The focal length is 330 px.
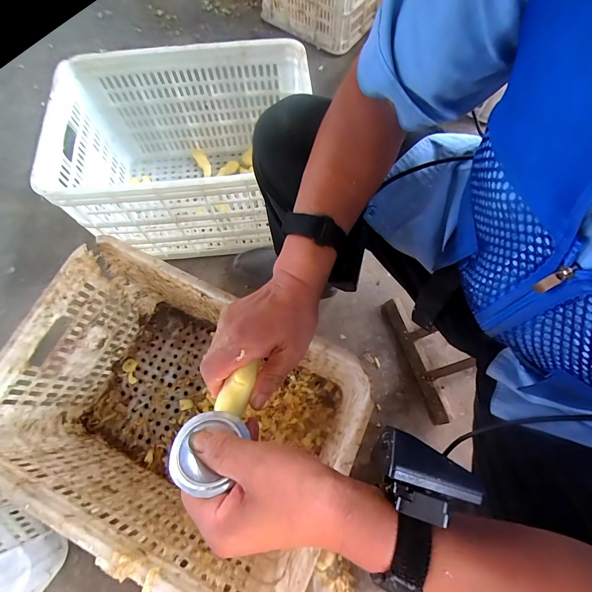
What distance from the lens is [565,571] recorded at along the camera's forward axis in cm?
19.6

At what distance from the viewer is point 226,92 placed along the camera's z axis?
0.795 meters

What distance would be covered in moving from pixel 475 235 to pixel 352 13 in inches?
44.26

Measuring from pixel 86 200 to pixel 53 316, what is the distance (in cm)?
21.1

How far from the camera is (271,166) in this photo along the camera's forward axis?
0.400m

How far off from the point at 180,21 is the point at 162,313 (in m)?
0.949

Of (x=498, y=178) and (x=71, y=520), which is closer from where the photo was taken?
(x=498, y=178)

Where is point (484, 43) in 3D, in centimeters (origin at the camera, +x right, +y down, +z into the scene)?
(12.6, -17.0, 22.0)

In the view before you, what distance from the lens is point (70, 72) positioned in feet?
2.174

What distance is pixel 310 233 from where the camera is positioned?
0.320 meters

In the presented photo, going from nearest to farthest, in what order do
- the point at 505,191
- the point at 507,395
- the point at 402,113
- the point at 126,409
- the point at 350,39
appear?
the point at 505,191 → the point at 402,113 → the point at 507,395 → the point at 126,409 → the point at 350,39

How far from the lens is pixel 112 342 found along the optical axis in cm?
67.8

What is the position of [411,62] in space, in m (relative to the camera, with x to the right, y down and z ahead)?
(0.091, -0.185, 0.260)

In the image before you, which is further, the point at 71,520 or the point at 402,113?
the point at 71,520

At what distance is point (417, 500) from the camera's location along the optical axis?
0.209 meters

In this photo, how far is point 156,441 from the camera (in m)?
0.685

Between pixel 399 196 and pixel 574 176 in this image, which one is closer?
pixel 574 176

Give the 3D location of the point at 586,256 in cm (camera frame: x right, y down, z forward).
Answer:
(16.9, -2.3, 19.2)

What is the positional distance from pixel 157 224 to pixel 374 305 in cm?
52.7

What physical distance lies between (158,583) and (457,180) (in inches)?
22.95

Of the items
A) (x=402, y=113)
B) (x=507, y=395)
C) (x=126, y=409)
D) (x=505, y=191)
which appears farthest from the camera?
(x=126, y=409)

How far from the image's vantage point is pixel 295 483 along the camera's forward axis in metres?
0.211

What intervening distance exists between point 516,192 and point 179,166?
889 millimetres
